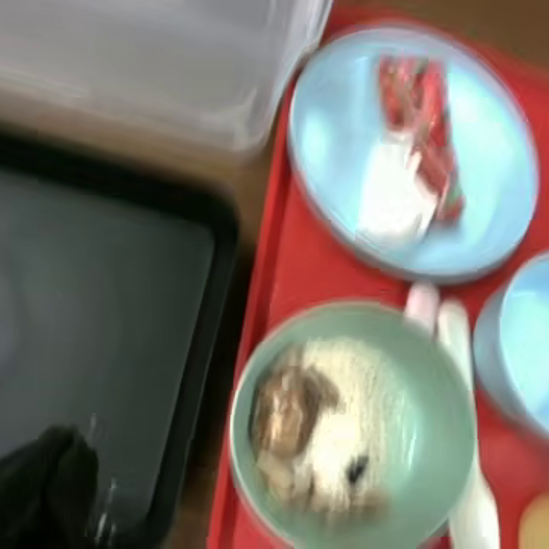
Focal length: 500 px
### how far is the black tray at (112, 211) in front of gripper along the direction its pointing
Give it in centimeters.
19.3 cm

### Please say if the black tray at (112, 211) is on the left or right of the tool.
Left

### What offset, measured in the gripper's frame, separates the fingertips from the light blue bowl at (336, 109), in centimeters?
Right 0.3 cm, up 2.6 cm, forward 28.4 cm

### distance left right from fingers to the red wrapper, in centimeters?
Right 5.8 cm

### How far past the fingertips, in the pointing direction, is the red wrapper, in centimeters?
31.7 cm

